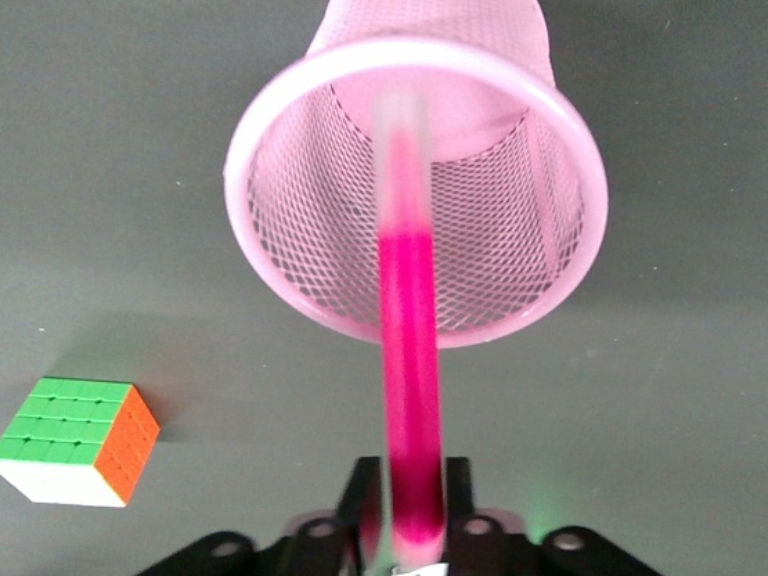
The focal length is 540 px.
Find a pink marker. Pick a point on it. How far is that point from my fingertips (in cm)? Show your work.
Where the fingertips would meet: pixel (413, 512), depth ≈ 16.4 cm
Pink marker: pixel (411, 359), depth ≈ 13.0 cm
Forward = object depth − fingertip depth = 13.0 − 16.4 = -3.4 cm
Right of the fingertips ≈ 0.2 cm
Down from the fingertips ≈ -5.0 cm
Straight-line distance = √(forward² + right² + down²) = √((-3.4)² + 0.2² + (-5.0)²) = 6.0 cm
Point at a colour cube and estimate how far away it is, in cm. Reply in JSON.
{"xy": [80, 438], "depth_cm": 32.3}
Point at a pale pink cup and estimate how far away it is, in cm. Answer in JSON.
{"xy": [292, 234], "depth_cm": 15.0}
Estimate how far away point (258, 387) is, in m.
0.35
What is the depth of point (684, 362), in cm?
31.7
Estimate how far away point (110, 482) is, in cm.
33.1
